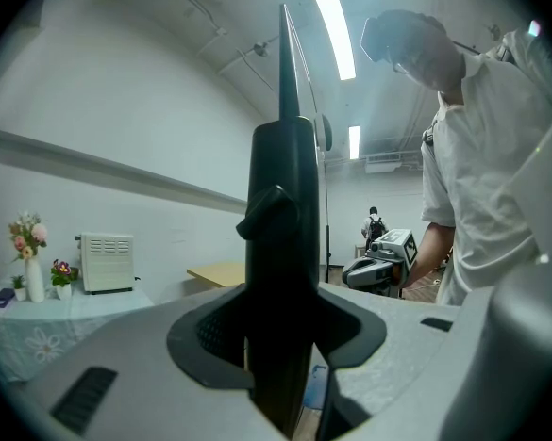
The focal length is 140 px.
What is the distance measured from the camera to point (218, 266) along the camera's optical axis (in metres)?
1.439

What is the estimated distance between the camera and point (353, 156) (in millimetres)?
3010

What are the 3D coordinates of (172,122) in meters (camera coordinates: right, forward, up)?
(-0.958, 0.972, 0.907)

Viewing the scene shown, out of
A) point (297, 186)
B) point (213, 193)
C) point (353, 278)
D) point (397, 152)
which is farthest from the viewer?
point (397, 152)

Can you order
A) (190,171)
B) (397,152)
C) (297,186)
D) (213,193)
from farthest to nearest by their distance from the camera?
(397,152) → (213,193) → (190,171) → (297,186)

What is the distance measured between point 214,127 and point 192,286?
1.803 metres

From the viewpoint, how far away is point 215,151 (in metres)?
1.469

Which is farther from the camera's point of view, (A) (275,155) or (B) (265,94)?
(B) (265,94)

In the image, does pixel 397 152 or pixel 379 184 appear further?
pixel 379 184

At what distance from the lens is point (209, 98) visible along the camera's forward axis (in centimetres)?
127.2

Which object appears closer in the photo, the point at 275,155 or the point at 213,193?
the point at 275,155

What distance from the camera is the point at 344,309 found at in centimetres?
6.2

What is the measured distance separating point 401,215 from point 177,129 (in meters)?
5.444

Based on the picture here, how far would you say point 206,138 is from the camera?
1.336 metres

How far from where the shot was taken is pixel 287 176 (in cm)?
7.9

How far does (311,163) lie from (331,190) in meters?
4.915

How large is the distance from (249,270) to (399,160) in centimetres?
470.6

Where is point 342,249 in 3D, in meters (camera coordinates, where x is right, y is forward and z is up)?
(2.114, 4.244, -0.919)

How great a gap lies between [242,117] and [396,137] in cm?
371.4

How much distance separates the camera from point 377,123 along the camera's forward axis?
2411 millimetres

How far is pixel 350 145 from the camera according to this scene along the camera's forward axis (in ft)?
8.470

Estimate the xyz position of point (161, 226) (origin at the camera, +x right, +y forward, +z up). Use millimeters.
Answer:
(-991, 1043, -60)

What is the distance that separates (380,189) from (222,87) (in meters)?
4.803
